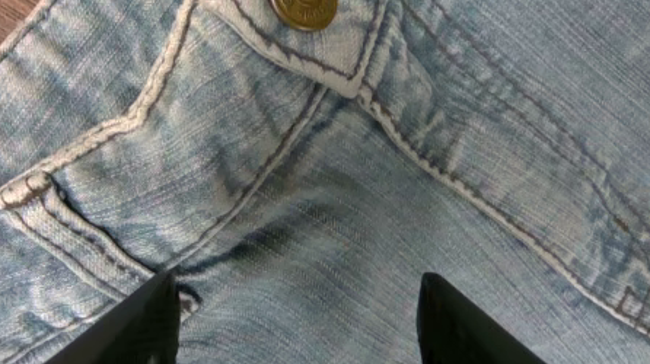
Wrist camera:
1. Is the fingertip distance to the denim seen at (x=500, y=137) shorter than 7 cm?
no
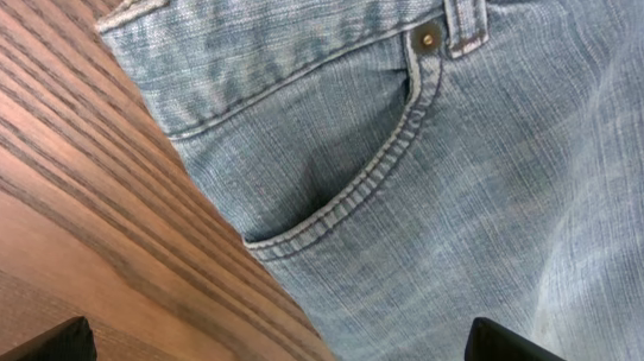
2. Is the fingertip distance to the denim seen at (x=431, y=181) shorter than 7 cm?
no
